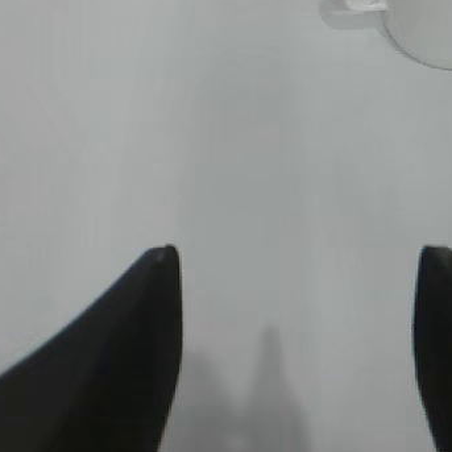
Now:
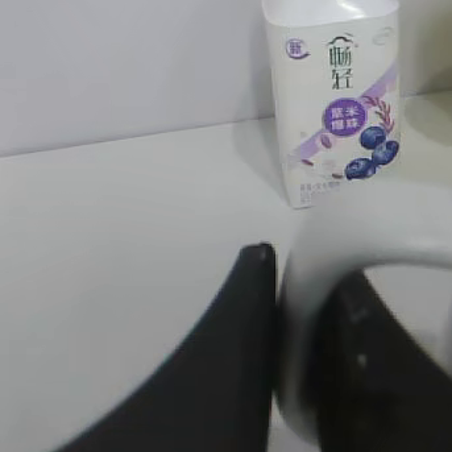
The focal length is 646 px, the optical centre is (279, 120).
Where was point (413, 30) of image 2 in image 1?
out of view
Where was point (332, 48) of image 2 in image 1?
out of view
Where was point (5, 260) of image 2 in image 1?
out of view
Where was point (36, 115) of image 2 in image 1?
out of view
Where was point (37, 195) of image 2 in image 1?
out of view
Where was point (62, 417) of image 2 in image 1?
out of view
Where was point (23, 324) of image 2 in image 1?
out of view
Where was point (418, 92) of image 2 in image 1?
out of view
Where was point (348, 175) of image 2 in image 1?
out of view
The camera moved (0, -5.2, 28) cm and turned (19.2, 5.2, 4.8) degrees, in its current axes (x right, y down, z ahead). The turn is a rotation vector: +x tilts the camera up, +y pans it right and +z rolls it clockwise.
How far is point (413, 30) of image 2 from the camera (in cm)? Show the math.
Match in image 1: out of view, so can't triangulate
Depth by eye ≈ 38.0 cm
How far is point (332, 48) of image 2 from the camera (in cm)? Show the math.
Match in image 1: out of view, so can't triangulate
Depth by eye ≈ 26.9 cm
